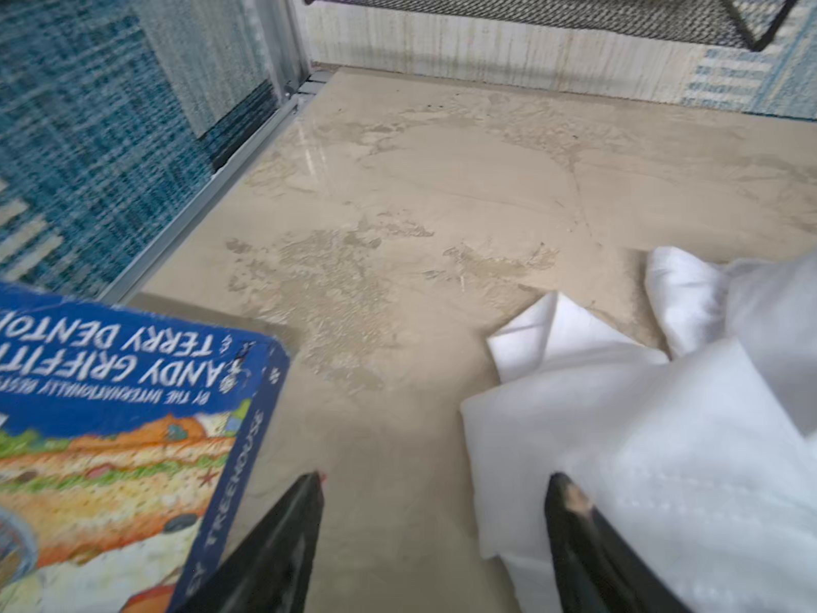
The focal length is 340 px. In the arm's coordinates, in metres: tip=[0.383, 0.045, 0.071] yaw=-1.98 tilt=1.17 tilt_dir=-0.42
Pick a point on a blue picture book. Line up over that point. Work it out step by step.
Blue picture book: pixel (95, 414)
Where the gripper would land: (427, 530)
Offset right in the image ≈ -0.128 m
Offset up in the image ≈ 0.033 m
Image right, in the arm's axes = (cos(yaw), sin(yaw)) = (cos(-1.98), sin(-1.98)) = (-0.398, -0.917)
Image up, in the arm's axes = (-sin(yaw), cos(yaw)) = (0.917, -0.398)
Move = offset right · image right + offset up · image up = -0.128 · (-0.398, -0.917) + 0.033 · (0.917, -0.398) = (0.081, 0.104) m
New position = tip + move = (0.383, 0.045) + (0.081, 0.104) = (0.464, 0.149) m
Distance to move = √(0.081² + 0.104²) = 0.132 m
Lined up before the move (within 0.02 m)? 0.132 ≥ 0.02, so no
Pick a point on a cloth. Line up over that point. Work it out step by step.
Cloth: pixel (705, 434)
Where the gripper would land: (427, 530)
Offset right in the image ≈ 0.070 m
Offset up in the image ≈ 0.009 m
Image right, in the arm's axes = (cos(yaw), sin(yaw)) = (cos(-1.98), sin(-1.98)) = (-0.398, -0.917)
Image up, in the arm's axes = (-sin(yaw), cos(yaw)) = (0.917, -0.398)
Move = offset right · image right + offset up · image up = 0.070 · (-0.398, -0.917) + 0.009 · (0.917, -0.398) = (-0.020, -0.068) m
New position = tip + move = (0.383, 0.045) + (-0.020, -0.068) = (0.363, -0.023) m
Distance to move = √((-0.020)² + (-0.068)²) = 0.071 m
Lined up before the move (within 0.02 m)? 0.071 ≥ 0.02, so no
